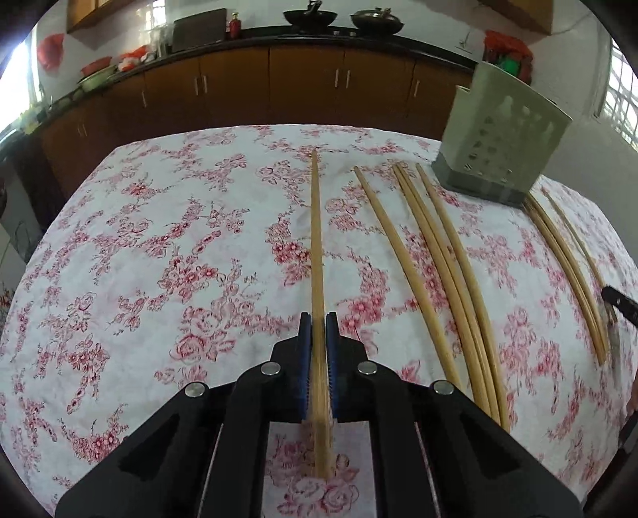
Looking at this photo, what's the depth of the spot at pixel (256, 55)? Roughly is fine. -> ~35 inches.
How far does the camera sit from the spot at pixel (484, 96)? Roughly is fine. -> ~5 inches.
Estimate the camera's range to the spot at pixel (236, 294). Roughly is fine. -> ~5 inches.
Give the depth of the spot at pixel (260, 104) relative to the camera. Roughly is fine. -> ~44 inches.
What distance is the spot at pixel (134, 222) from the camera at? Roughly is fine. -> ~7 inches.
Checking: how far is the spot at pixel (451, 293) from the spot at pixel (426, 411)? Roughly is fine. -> ~4 inches.
